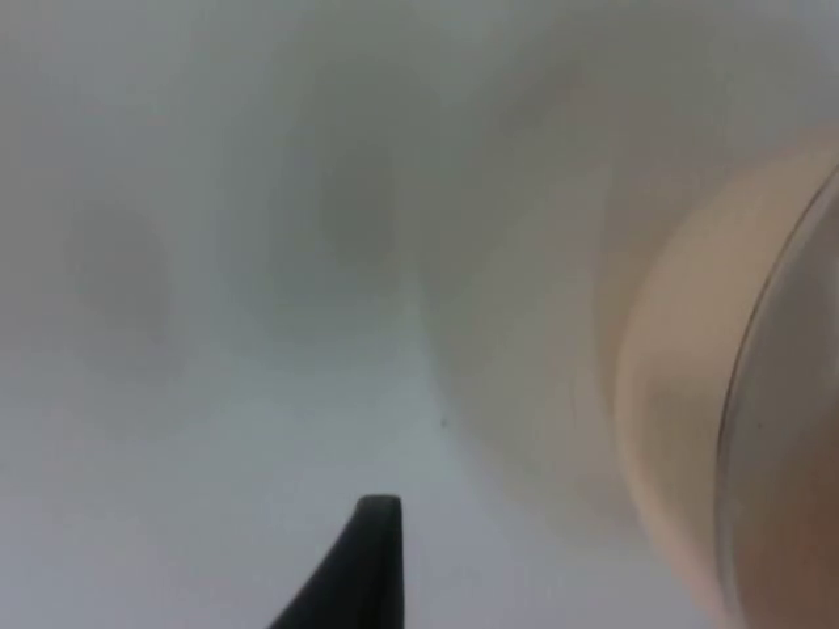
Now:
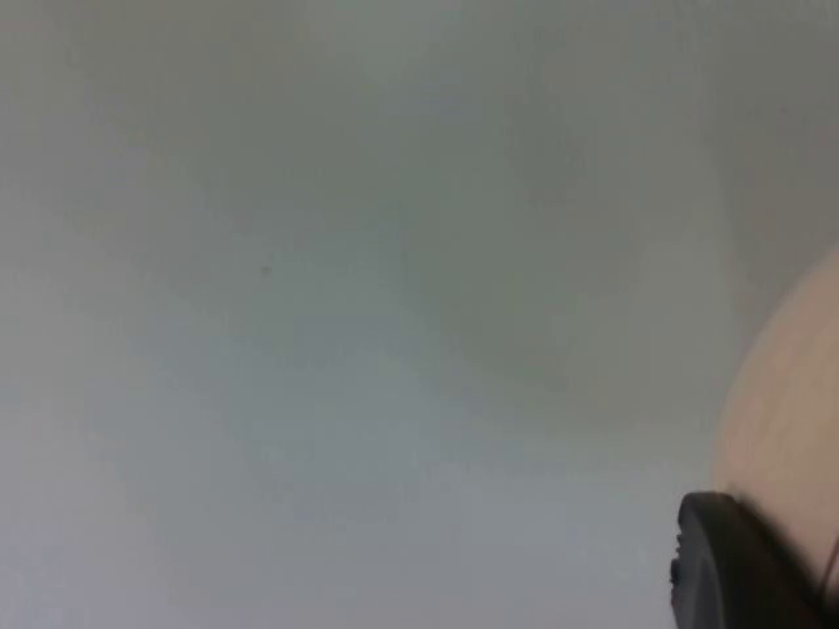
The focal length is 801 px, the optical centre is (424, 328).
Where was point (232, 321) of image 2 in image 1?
[421, 484]
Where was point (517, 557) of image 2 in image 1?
out of view
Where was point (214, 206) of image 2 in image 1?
[407, 364]
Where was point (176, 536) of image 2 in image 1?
out of view
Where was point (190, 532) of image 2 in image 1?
out of view
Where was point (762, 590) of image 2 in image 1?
on the gripper
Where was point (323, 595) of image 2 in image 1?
out of view
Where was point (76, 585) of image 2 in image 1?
out of view
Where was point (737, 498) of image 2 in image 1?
on the gripper
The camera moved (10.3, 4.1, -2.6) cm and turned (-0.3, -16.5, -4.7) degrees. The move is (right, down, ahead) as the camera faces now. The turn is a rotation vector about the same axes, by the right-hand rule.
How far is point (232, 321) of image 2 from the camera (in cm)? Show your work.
In image 1: (421, 484)
Lens distortion: small
Corrected for the turn = (421, 484) rotated by (0.3, 16.5, 4.7) degrees = (644, 495)
Shift in x = 644 - 232 = 412 px
Pixels from centre = 644 - 424 = 220 px
Depth = (focal length * move right - pixels from centre * move ahead) / shift = (801 * 10.3 - 220 * (-2.6)) / 412 = (8250.3 - (-572)) / 412 = 8822.3 / 412 = 21.4 cm
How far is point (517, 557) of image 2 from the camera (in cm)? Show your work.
In image 1: out of view, so can't triangulate
Estimated depth: about 23.7 cm
